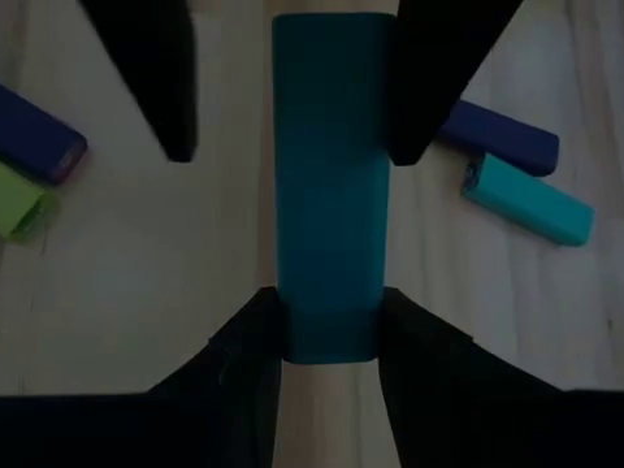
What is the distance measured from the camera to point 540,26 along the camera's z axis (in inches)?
11.07

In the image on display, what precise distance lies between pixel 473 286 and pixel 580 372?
81mm

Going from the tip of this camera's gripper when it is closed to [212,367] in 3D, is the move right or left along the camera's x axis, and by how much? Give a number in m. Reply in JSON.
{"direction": "left", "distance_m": 0.019}

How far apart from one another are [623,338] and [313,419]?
0.19m

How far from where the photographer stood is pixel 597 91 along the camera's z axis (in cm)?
28.6

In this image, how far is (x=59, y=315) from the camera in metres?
0.17

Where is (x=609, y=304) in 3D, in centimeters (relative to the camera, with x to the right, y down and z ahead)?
(17.5, 4.2, 25.8)

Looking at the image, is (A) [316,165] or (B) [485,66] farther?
(B) [485,66]

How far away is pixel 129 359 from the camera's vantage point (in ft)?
0.58

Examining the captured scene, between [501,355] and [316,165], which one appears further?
[501,355]

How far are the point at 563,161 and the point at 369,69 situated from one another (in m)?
0.23

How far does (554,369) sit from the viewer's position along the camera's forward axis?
239mm

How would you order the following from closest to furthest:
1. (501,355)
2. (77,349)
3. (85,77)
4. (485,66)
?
(77,349) → (85,77) → (501,355) → (485,66)

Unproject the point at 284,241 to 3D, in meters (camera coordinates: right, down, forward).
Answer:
(-0.006, 0.002, 0.093)

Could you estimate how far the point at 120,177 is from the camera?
7.43 inches

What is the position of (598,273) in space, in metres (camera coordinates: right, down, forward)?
(0.170, 0.024, 0.260)

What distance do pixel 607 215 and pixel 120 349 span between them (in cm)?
28.8

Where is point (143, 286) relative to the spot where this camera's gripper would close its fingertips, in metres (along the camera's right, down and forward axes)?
(-0.079, 0.004, 0.074)

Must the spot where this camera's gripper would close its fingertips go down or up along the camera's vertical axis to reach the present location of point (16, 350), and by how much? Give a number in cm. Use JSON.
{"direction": "down", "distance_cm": 2.9}

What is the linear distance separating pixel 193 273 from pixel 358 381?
0.310 feet

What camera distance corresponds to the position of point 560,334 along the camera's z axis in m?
0.24

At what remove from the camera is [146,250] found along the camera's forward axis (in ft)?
0.61

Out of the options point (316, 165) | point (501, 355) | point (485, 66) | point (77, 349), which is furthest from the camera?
point (485, 66)

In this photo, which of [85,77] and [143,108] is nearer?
[143,108]

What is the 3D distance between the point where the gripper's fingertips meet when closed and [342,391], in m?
0.11

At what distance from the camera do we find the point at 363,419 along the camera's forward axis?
20.3cm
